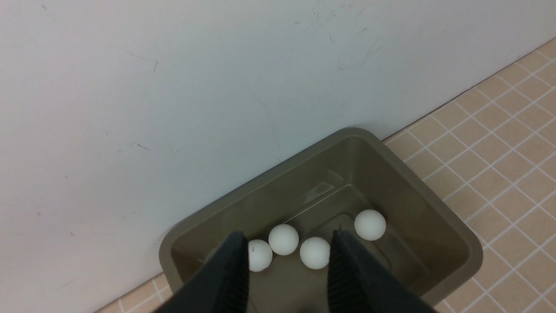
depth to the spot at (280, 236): 20in
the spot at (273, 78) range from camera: 15in
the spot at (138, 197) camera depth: 16in
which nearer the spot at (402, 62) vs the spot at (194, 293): The spot at (194, 293)
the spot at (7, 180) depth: 12in
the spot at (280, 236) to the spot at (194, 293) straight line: 17in
